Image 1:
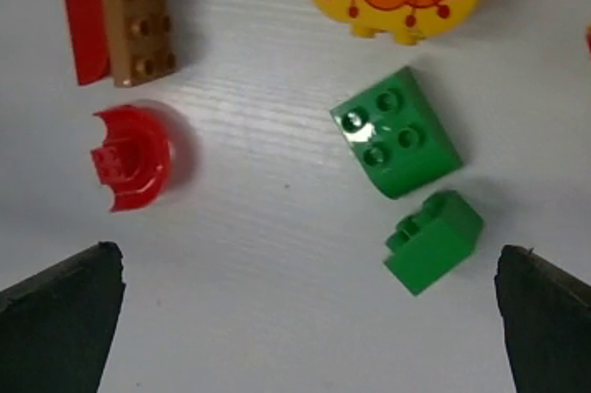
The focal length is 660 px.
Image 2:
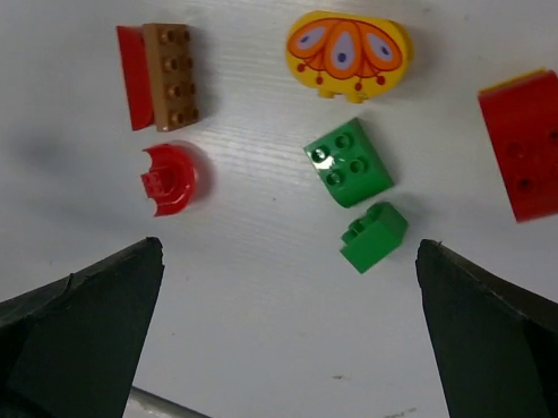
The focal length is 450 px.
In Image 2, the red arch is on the left.
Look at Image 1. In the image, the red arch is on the left.
